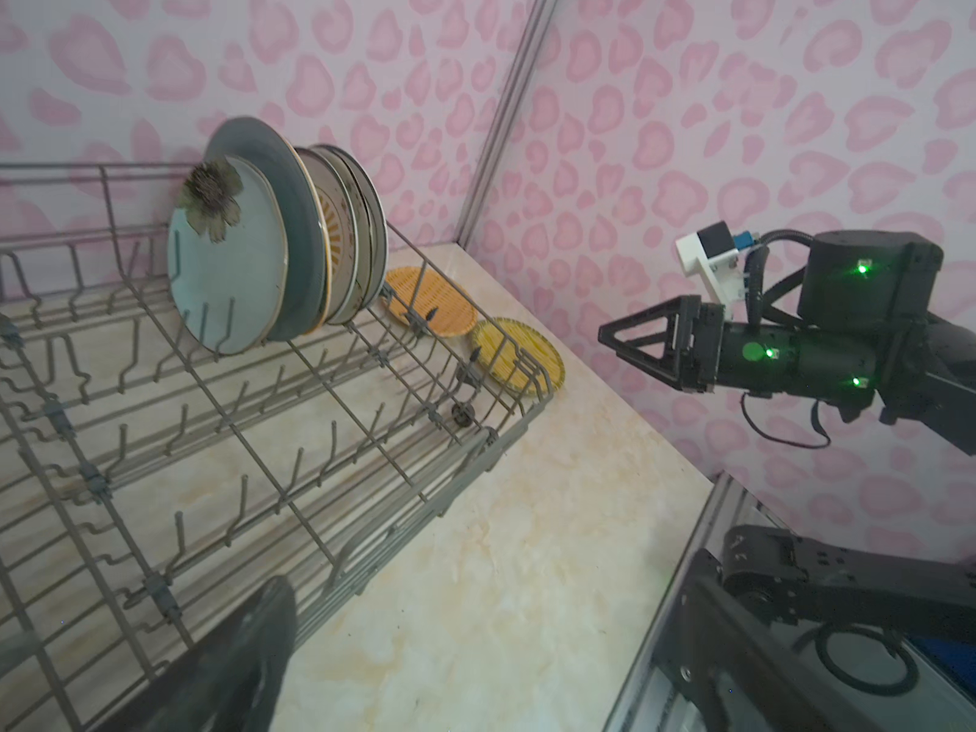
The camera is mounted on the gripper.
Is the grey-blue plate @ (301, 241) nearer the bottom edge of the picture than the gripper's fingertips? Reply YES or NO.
NO

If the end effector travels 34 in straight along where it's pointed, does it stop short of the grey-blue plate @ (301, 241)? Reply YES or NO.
NO

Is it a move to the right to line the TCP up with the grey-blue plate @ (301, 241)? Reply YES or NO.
NO

